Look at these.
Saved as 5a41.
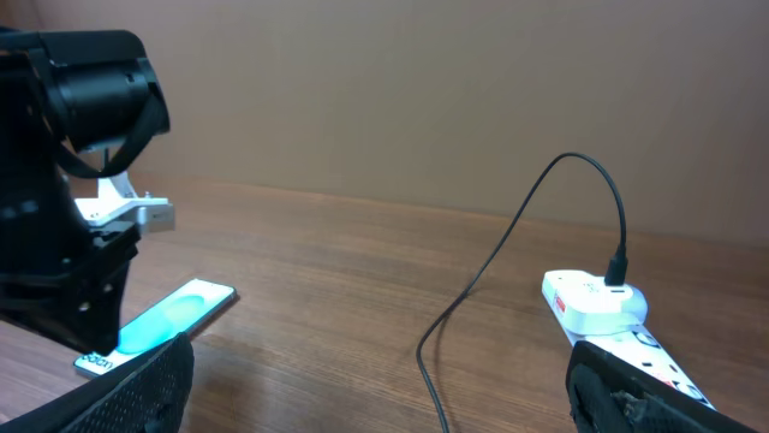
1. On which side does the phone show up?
left
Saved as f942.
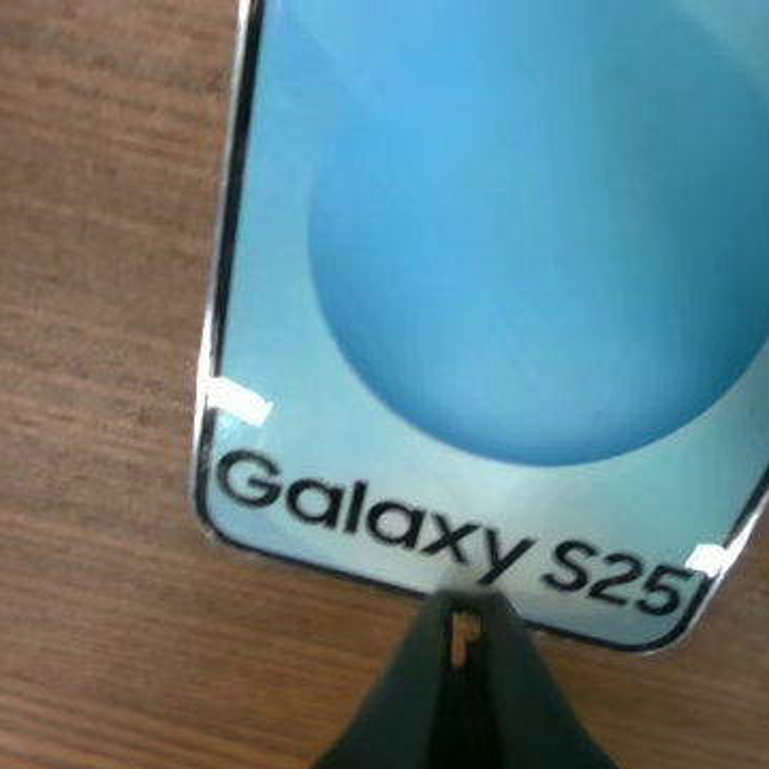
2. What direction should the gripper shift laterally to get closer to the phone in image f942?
right
